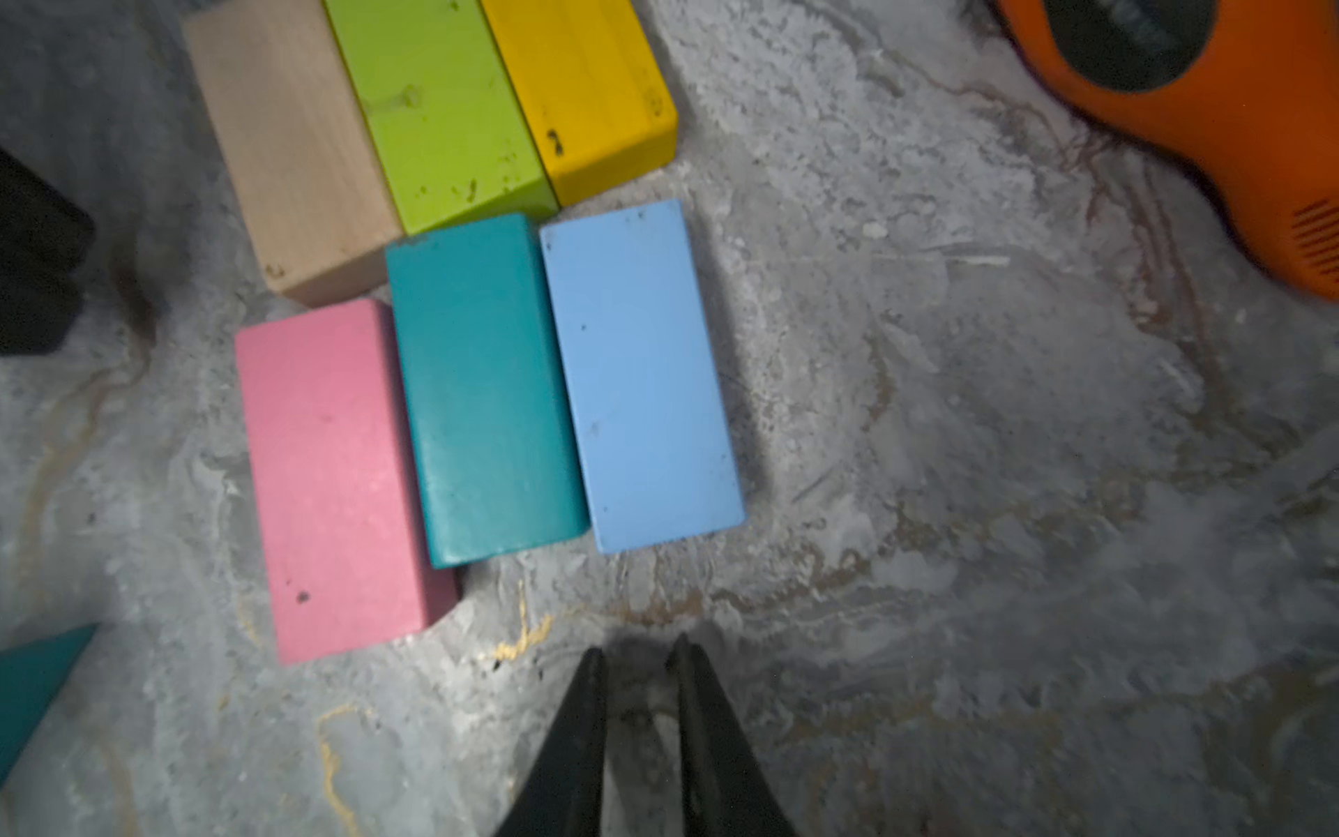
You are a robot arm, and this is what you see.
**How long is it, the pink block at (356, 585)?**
59 mm

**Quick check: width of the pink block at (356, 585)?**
28 mm

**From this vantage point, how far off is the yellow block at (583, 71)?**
95 mm

